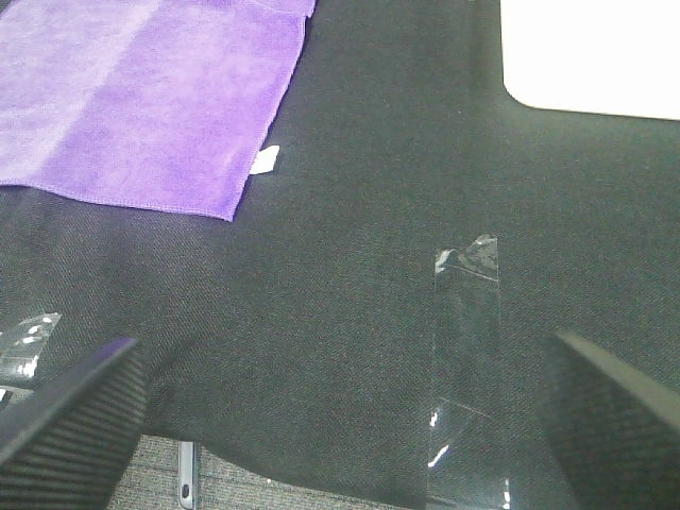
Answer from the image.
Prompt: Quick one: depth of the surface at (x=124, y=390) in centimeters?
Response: 10.9

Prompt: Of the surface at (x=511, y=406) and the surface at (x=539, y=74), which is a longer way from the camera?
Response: surface at (x=539, y=74)

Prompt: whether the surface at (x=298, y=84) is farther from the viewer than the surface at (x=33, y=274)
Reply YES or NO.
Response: YES

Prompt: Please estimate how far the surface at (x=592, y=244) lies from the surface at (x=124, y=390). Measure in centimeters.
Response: 36.1

